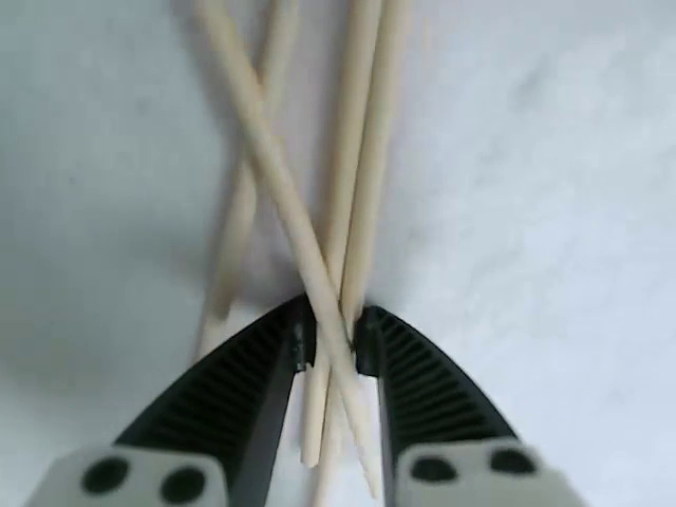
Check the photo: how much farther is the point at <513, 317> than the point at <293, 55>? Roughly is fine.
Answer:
Looks like 3 cm.
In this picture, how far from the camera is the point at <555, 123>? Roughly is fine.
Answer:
Looks like 12 cm.
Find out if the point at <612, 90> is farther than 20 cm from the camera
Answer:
no
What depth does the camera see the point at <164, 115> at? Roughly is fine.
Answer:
12 cm, roughly.
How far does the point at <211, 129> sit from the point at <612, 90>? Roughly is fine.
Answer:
About 10 cm.
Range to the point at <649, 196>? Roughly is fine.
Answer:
It's roughly 13 cm from the lens.
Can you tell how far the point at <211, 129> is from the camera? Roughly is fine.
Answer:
About 12 cm.
